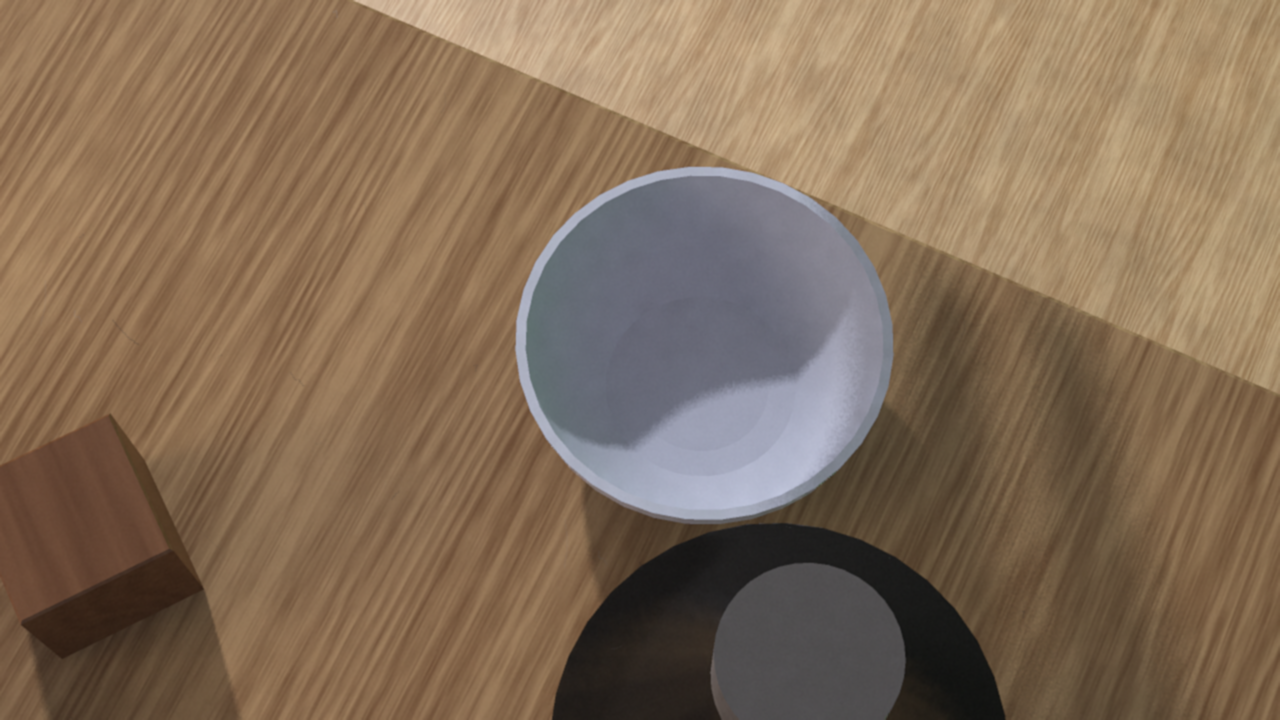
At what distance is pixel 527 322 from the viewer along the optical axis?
0.633 m

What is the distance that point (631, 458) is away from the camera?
658 mm

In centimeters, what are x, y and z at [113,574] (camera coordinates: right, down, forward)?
(-15.1, 6.2, 60.5)

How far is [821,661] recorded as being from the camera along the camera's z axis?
0.329 metres

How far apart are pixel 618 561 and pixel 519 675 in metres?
0.047

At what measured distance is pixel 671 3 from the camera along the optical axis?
1.672m

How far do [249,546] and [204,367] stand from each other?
0.062 m

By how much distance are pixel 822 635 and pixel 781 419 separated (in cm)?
33.7

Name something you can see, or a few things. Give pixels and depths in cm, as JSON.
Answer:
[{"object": "bowl", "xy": [704, 344], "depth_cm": 67.6}]

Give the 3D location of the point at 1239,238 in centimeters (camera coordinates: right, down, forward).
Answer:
(45.6, -9.2, 160.1)

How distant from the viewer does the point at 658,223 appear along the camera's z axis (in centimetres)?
66.5

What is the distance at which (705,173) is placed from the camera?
64.9cm

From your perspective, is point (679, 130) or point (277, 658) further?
point (679, 130)

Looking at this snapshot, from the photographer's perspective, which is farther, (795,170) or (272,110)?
(795,170)

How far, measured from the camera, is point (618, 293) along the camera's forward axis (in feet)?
2.206

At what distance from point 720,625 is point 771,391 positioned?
0.342 m

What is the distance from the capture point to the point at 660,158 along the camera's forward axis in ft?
2.307

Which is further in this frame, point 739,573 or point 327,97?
point 327,97
